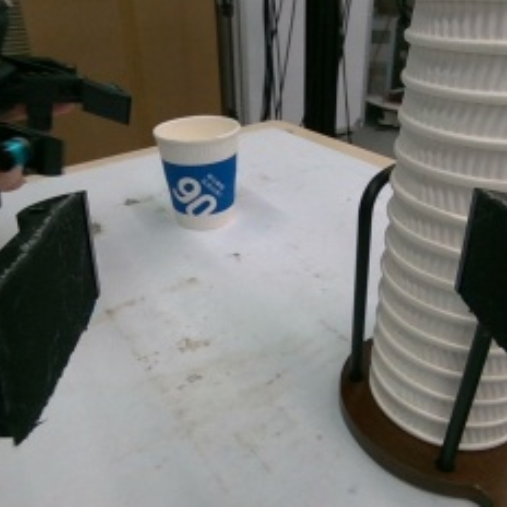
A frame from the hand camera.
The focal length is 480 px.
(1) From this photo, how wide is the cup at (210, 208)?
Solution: ~6.4 cm
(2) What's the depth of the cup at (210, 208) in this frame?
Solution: ~44.3 cm
